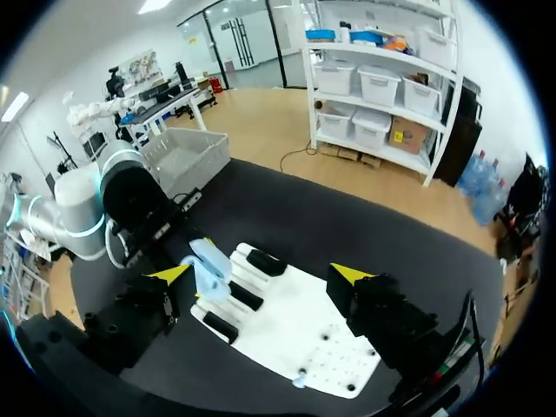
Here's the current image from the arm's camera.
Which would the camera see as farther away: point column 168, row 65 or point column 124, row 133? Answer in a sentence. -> Point column 168, row 65 is farther.
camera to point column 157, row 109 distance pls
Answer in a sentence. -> I'd estimate 4.5 feet.
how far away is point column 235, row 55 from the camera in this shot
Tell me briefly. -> Maybe 9.7 feet.
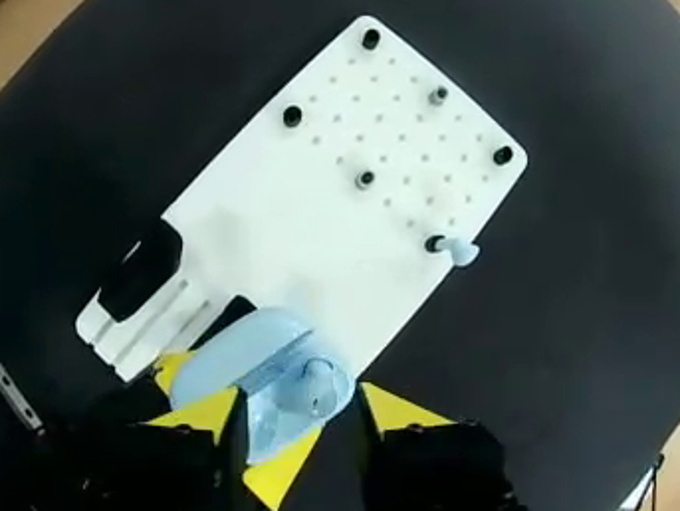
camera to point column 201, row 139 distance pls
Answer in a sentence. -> I'd estimate 0.8 feet.
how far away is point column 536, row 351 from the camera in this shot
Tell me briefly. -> Maybe 0.9 feet.
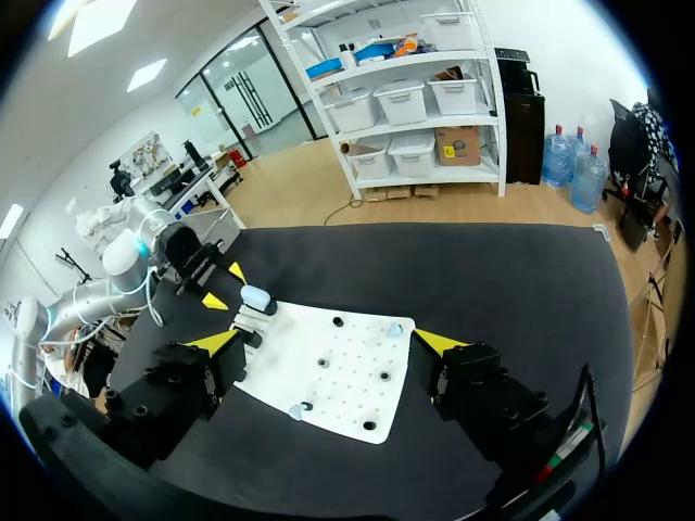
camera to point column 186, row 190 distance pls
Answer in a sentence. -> I'd estimate 5.4 feet.
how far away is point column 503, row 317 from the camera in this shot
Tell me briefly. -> Maybe 0.7 feet.
